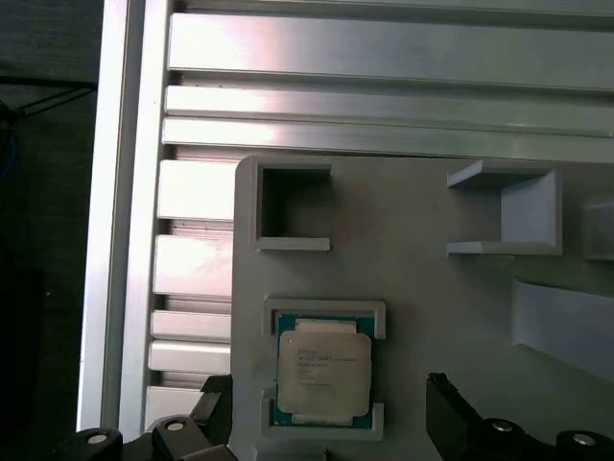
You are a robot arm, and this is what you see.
the cpu at <323, 367> further from lens than the spot at <19, 108>
(A) Yes
(B) No
Answer: B
what is distance of the grey holder at <432, 307> to the camera
(A) 278 mm
(B) 190 mm
(C) 407 mm
(D) 130 mm
Answer: B
Report the depth value at the spot at <133, 233>.
(A) 290 mm
(B) 202 mm
(C) 416 mm
Answer: B
I'd like the distance from the camera to the spot at <140, 141>.
(A) 339 mm
(B) 73 mm
(C) 203 mm
(D) 121 mm
Answer: C
